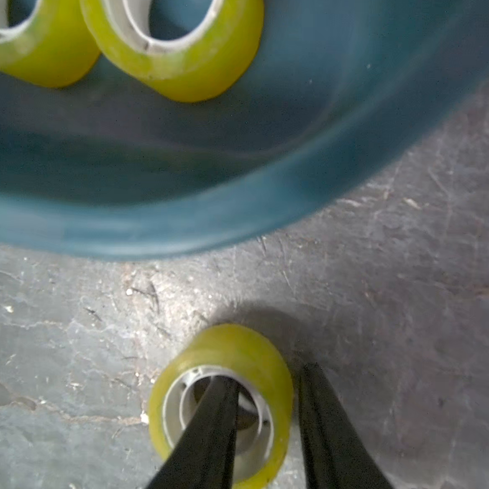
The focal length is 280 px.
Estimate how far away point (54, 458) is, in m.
0.121
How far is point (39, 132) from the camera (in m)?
0.108
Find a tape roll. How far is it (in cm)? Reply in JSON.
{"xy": [192, 66], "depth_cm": 7.9}
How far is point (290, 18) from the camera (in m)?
0.086
